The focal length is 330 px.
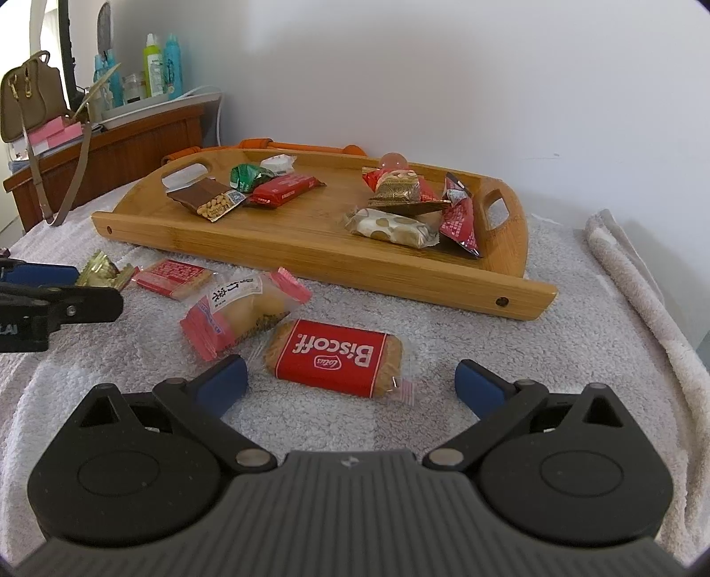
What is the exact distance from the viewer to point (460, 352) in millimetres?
165

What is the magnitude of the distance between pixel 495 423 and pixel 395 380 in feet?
0.269

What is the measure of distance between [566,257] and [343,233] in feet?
0.686

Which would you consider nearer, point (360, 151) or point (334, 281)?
point (334, 281)

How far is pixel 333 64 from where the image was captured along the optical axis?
470mm

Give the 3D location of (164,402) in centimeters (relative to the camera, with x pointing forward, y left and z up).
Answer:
(7.2, 4.8, -3.1)

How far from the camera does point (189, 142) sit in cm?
61.9

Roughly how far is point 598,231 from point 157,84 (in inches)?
36.87

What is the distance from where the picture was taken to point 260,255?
20.6cm

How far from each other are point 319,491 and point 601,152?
45.4cm

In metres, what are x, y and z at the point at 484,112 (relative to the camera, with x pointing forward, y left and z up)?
(0.377, -0.179, 0.231)

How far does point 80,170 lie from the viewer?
34.2cm

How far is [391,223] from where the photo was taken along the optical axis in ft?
0.757

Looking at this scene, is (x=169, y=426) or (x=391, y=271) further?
(x=391, y=271)

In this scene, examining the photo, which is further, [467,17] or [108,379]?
[467,17]

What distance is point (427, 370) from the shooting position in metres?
0.155

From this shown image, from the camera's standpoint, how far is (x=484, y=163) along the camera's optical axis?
0.414 metres

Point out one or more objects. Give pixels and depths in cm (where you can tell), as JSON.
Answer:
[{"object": "cream nougat-like bar", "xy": [390, 228], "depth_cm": 23.0}, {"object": "red biscuit pack", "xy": [334, 357], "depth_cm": 15.1}, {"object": "pink-ended clear wrapper", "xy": [246, 309]}]
